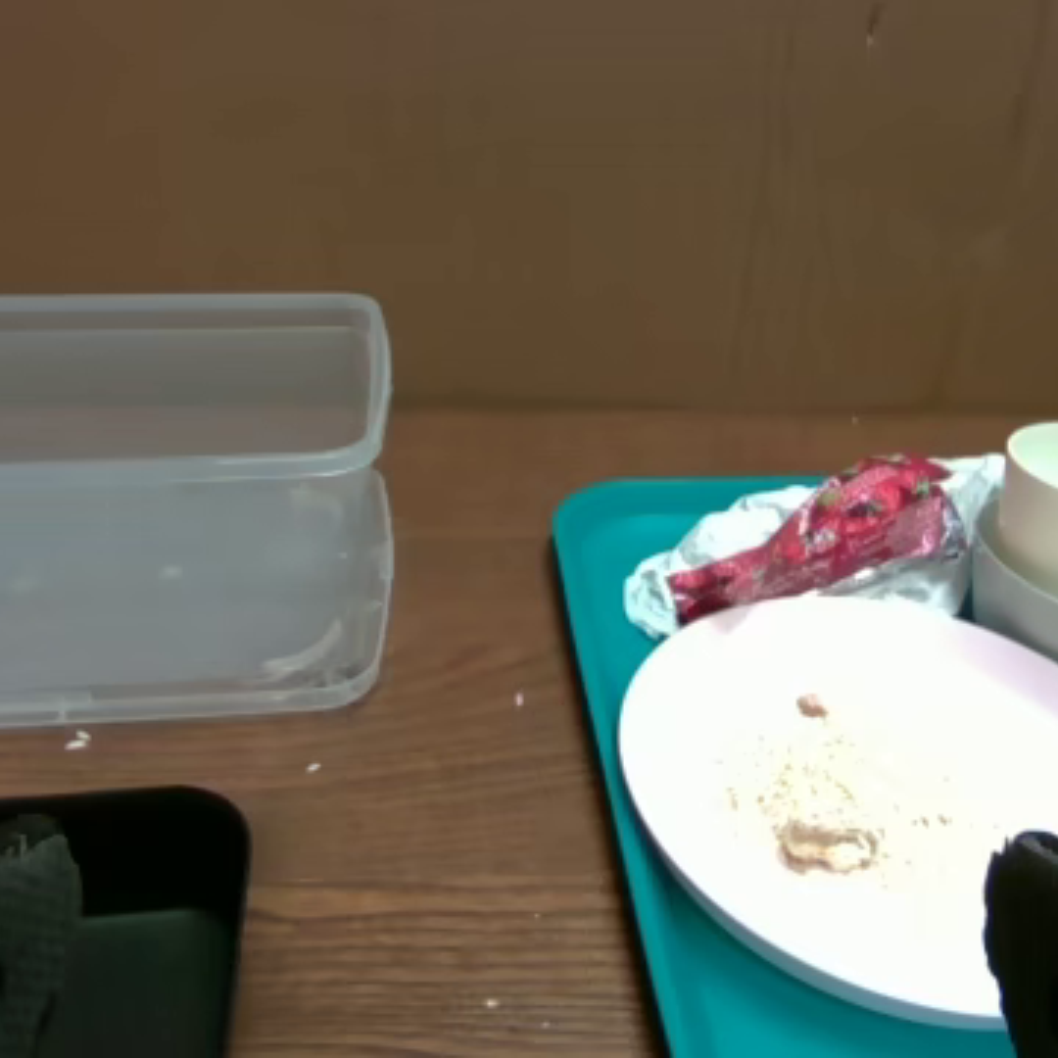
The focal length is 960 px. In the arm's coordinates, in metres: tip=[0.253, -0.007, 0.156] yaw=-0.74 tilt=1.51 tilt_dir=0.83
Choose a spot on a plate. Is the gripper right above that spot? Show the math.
Plate: at (994, 745)
Spot straight below the gripper: below the picture
Gap right in the picture ≈ 0.176 m
Gap up in the picture ≈ 0.197 m
Picture right, in the arm's axes = (cos(yaw), sin(yaw)) = (cos(-0.74), sin(-0.74)) = (0.738, -0.674)
Picture up, in the arm's axes = (-sin(yaw), cos(yaw)) = (0.674, 0.738)
Move = gap right × picture right + gap up × picture up = 0.176 × (0.738, -0.674) + 0.197 × (0.674, 0.738) = (0.263, 0.027) m
Target = tip + move = (0.253, -0.007) + (0.263, 0.027) = (0.516, 0.020) m
Length of the move = √(0.263² + 0.027²) = 0.264 m
Lined up (within 0.02 m)? 0.264 ≥ 0.02, so no
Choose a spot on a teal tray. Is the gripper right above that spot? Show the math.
Teal tray: at (742, 1009)
Spot straight below the gripper: below the picture
Gap right in the picture ≈ 0.066 m
Gap up in the picture ≈ 0.097 m
Picture right, in the arm's axes = (cos(yaw), sin(yaw)) = (cos(-0.74), sin(-0.74)) = (0.738, -0.674)
Picture up, in the arm's axes = (-sin(yaw), cos(yaw)) = (0.674, 0.738)
Move = gap right × picture right + gap up × picture up = 0.066 × (0.738, -0.674) + 0.097 × (0.674, 0.738) = (0.114, 0.027) m
Target = tip + move = (0.253, -0.007) + (0.114, 0.027) = (0.367, 0.020) m
Length of the move = √(0.114² + 0.027²) = 0.117 m
Lined up (within 0.02 m)? 0.117 ≥ 0.02, so no
